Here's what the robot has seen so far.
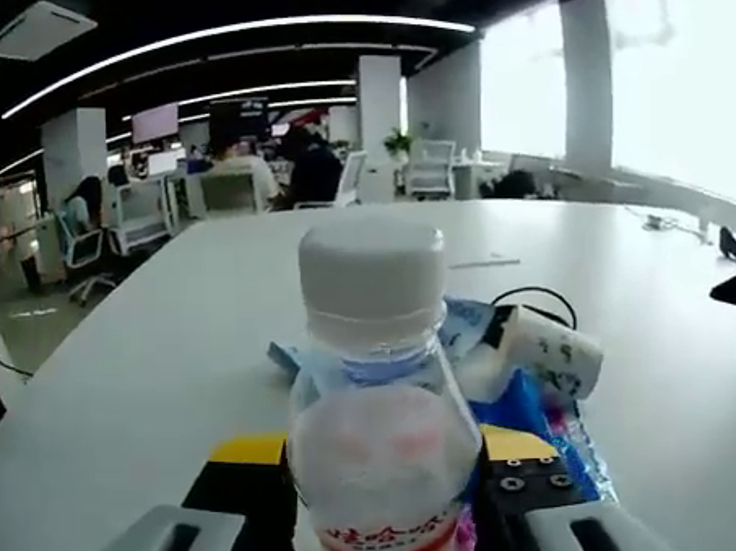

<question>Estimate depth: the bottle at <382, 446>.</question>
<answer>Approximately 8 cm.</answer>
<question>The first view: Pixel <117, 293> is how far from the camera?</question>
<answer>Approximately 50 cm.</answer>
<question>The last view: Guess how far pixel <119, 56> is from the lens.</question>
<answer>Approximately 307 cm.</answer>
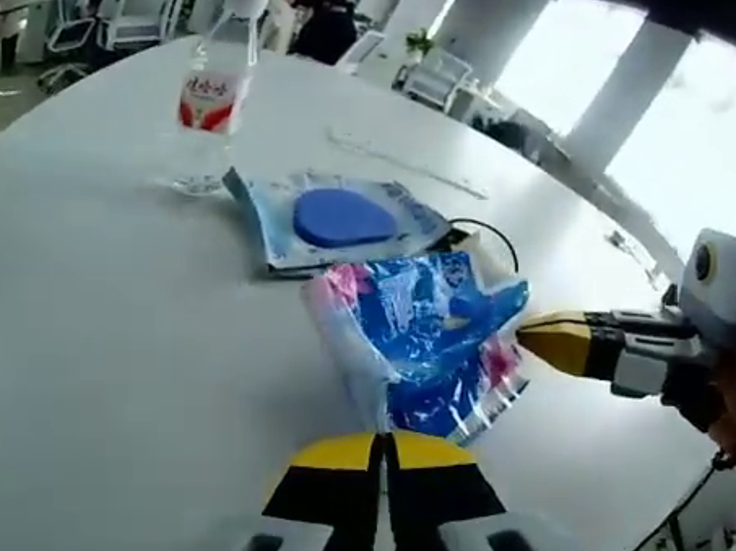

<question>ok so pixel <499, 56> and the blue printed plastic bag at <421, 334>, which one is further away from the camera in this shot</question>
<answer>Pixel <499, 56>.</answer>
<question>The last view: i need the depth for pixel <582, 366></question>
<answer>Approximately 17 cm.</answer>
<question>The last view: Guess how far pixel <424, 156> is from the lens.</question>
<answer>Approximately 59 cm.</answer>
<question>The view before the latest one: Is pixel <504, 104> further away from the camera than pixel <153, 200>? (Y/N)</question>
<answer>Y.</answer>
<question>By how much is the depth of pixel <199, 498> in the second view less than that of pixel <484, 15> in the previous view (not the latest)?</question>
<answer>322 cm.</answer>
